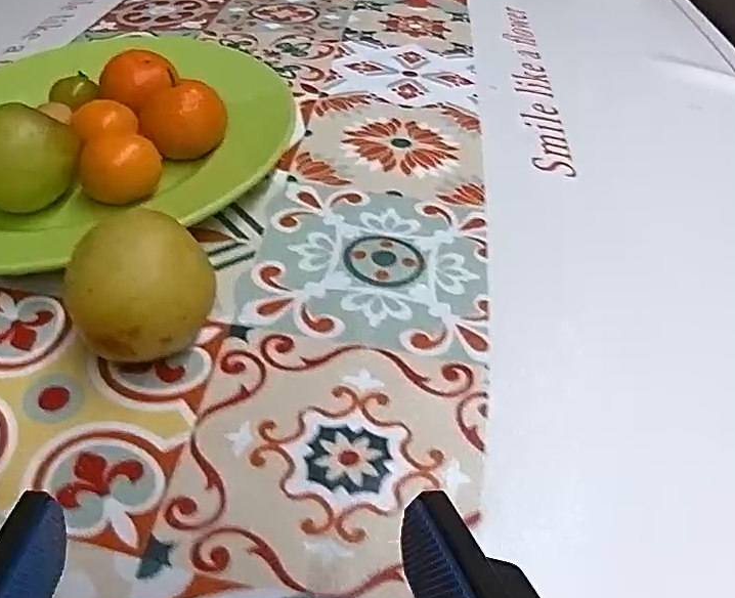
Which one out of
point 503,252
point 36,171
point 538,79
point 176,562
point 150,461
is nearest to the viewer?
point 176,562

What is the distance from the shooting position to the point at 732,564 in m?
0.171

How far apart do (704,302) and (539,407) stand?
0.370ft

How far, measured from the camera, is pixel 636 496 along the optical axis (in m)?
0.187

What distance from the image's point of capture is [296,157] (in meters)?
0.302

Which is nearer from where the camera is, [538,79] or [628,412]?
[628,412]

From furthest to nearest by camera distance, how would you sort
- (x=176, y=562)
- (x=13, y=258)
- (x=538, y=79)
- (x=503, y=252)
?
1. (x=538, y=79)
2. (x=503, y=252)
3. (x=13, y=258)
4. (x=176, y=562)

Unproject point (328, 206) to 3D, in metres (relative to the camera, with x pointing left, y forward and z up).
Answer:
(0.017, 0.276, 0.041)

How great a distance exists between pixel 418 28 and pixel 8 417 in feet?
1.285

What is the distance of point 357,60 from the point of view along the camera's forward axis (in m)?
0.391

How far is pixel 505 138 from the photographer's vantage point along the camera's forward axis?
13.11 inches

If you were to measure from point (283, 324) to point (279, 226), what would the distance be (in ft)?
0.181

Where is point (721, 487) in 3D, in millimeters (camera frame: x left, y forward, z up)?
(-128, 191, -62)

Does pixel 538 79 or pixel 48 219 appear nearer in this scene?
pixel 48 219

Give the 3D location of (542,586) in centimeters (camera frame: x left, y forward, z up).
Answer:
(-5.3, 16.4, -8.0)

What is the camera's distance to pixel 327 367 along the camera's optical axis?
213mm

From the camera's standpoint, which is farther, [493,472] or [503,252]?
[503,252]

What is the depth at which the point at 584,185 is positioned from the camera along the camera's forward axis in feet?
1.015

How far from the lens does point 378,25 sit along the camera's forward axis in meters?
0.444

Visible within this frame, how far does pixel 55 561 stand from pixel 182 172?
0.206 metres

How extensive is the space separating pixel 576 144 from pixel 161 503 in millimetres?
287

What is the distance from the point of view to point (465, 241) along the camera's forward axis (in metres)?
0.268

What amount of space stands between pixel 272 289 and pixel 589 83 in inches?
11.69
